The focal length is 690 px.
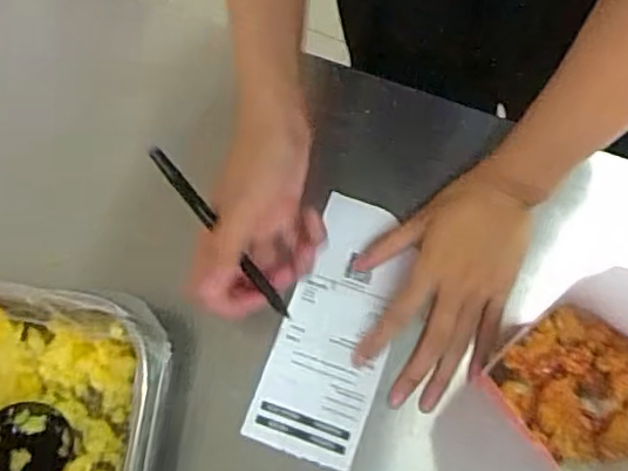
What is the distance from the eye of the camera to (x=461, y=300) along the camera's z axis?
47.3cm

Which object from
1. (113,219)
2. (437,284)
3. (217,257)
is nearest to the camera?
(217,257)

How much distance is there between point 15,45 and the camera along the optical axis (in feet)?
4.807

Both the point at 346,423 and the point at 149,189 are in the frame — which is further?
the point at 149,189

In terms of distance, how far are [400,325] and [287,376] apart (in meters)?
0.087

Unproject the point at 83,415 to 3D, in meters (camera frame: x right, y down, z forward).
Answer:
(-0.152, 0.120, 0.489)

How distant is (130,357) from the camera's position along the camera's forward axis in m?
0.478

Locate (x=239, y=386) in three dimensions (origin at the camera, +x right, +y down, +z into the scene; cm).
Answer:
(-7.0, 14.8, 70.4)

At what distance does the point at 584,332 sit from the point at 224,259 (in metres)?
0.222

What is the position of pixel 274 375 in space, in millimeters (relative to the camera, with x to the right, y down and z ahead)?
(-25, 97, 493)

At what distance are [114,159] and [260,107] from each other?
1308 mm

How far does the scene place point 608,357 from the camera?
398 mm

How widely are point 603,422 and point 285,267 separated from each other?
21.4cm

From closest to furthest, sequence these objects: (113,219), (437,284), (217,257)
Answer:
(217,257)
(437,284)
(113,219)

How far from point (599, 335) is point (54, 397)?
1.186ft

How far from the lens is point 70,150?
5.161ft

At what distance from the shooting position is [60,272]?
156.1cm

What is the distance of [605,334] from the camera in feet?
1.337

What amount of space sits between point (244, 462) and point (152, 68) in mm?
1214

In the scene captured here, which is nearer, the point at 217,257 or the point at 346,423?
the point at 217,257

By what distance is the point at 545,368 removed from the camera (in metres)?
0.392

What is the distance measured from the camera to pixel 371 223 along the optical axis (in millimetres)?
516

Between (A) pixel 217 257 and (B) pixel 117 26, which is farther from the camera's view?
(B) pixel 117 26
